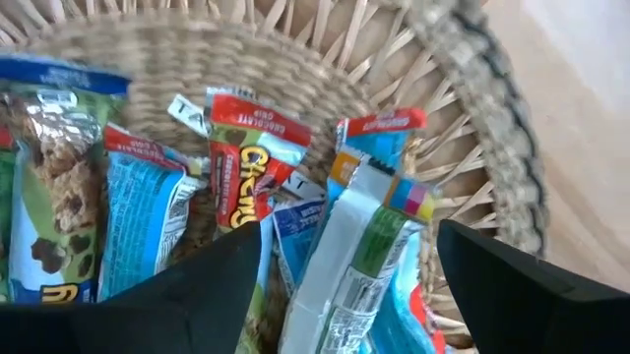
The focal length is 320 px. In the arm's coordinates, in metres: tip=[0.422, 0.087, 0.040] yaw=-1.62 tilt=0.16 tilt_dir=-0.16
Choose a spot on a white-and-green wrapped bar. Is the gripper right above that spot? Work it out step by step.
White-and-green wrapped bar: at (359, 245)
Spot straight below the gripper: (348, 221)
Gap right in the image ≈ 0.004 m
Gap up in the image ≈ -0.009 m
Image right, in the arm's axes = (cos(yaw), sin(yaw)) = (cos(-1.62), sin(-1.62)) = (-0.049, -0.999)
Image up, in the arm's axes = (-sin(yaw), cos(yaw)) = (0.999, -0.049)
Move = gap right · image right + gap up · image up = 0.004 · (-0.049, -0.999) + (-0.009) · (0.999, -0.049) = (-0.009, -0.004) m
New position = tip + move = (0.422, 0.087) + (-0.009, -0.004) = (0.413, 0.083) m
Length of the move = √((-0.009)² + (-0.004)²) = 0.010 m
Lined up (within 0.02 m)? 0.010 < 0.02, so yes
